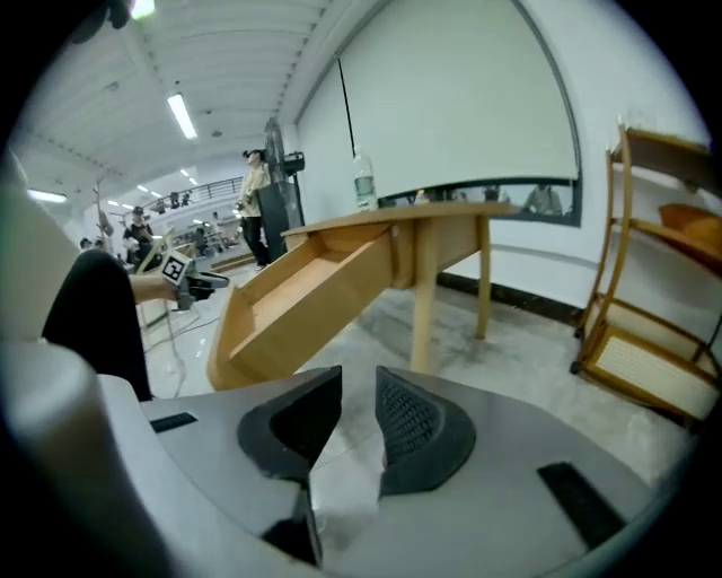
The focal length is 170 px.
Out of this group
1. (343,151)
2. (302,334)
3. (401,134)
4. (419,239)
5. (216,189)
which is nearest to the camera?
(302,334)

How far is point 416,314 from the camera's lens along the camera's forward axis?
0.285 meters

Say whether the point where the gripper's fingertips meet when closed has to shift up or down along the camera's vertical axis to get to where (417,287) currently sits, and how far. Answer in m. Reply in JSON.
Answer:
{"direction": "up", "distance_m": 0.053}

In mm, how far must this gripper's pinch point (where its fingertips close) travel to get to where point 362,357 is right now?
511

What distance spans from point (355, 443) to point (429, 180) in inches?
54.39

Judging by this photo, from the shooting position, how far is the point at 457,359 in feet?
1.642

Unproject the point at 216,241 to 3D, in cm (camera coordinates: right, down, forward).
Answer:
(-485.9, -155.0, 461.5)

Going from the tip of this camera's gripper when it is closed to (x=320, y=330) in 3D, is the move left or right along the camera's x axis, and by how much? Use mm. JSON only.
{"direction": "left", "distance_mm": 48}

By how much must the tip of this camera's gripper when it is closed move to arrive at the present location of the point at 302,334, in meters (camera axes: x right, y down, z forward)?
(-0.069, 0.009, 0.107)

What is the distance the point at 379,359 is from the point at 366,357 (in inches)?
1.96

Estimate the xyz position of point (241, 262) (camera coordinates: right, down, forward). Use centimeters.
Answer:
(-239.9, -50.0, 302.3)

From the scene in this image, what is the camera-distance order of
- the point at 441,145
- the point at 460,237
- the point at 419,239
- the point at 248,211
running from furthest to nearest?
the point at 248,211 > the point at 441,145 > the point at 460,237 > the point at 419,239

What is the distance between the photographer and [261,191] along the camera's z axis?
1.713 metres

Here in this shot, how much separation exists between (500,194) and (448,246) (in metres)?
0.957

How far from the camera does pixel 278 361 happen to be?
0.201m

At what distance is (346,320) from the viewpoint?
248mm

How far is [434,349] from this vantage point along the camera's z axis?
564 millimetres

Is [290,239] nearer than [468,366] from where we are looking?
No

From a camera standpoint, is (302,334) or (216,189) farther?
(216,189)

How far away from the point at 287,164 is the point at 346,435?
5.460ft

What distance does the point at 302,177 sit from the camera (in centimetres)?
270.9

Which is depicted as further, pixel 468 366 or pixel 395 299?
pixel 395 299

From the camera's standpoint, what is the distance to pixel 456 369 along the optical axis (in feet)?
1.523

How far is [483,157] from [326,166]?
1.961 meters

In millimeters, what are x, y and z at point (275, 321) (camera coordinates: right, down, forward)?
(-102, 41, 190)

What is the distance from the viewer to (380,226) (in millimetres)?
274

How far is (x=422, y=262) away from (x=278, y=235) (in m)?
2.070
